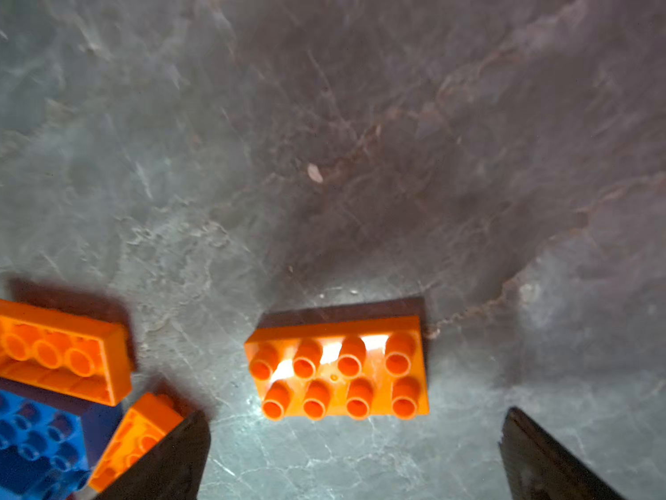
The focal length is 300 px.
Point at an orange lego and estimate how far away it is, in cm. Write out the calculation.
Location: (53, 350)
Endpoints: (41, 387), (57, 311)
Size in pixels = sqrt((57 - 41)**2 + (387 - 311)**2) = 78 px
True size ~ 3.4 cm
Depth = focal length * true size / size in pixels = 300 * 3.4 / 78 = 13.1 cm
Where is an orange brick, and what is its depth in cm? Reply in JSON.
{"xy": [150, 418], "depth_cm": 12.6}
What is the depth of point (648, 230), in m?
0.084
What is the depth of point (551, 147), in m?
0.082
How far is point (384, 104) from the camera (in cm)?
8.6
